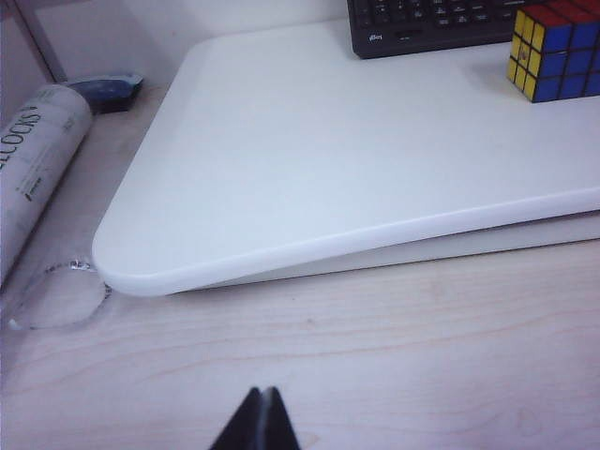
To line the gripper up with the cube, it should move seven inches to the right and two inches up.
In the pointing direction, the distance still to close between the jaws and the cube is eleven inches.
